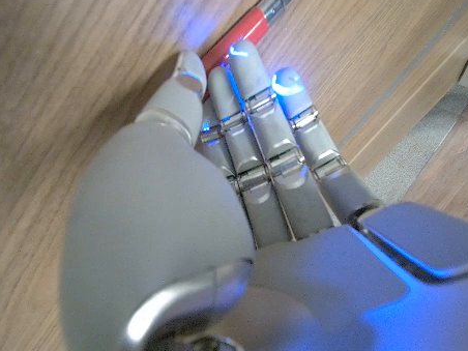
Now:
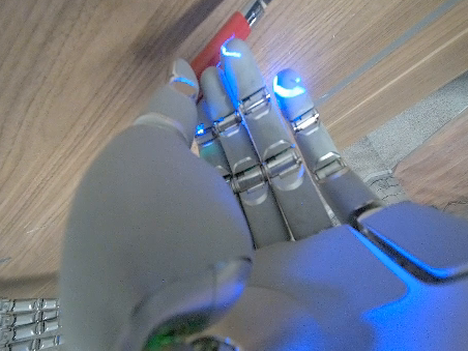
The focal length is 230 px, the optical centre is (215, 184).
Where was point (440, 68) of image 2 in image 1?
[410, 115]
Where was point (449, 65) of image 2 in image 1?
[417, 110]
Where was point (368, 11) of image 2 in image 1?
[344, 100]
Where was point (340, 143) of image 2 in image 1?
hidden
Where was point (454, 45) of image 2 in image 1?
[417, 96]
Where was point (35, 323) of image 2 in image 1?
out of view
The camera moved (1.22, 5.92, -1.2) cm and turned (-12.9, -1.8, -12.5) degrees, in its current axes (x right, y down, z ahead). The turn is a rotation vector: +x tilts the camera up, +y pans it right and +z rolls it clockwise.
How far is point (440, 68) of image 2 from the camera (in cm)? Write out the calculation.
Match in image 1: (410, 115)
Lens distortion: small, but non-square pixels can throw off triangulation
Estimated depth ≈ 40.6 cm
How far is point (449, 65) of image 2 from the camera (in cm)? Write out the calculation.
Match in image 1: (417, 110)
Lens distortion: small, but non-square pixels can throw off triangulation
Estimated depth ≈ 40.9 cm
